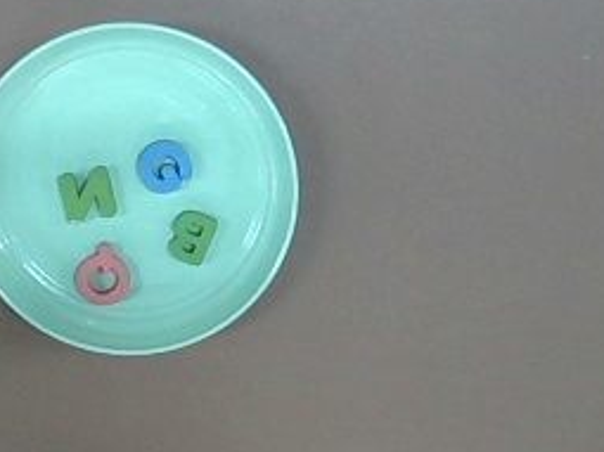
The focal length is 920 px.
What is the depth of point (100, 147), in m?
0.550
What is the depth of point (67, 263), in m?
0.563
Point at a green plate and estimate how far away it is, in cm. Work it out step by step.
Location: (126, 157)
Edges: (129, 24), (129, 353)
Span in pixels = 353 - 24 = 329 px
Actual span ≈ 19.7 cm
Depth = focal length · actual span / span in pixels = 920 · 19.7 / 329 = 55.1 cm
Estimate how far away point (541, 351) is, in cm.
57.6
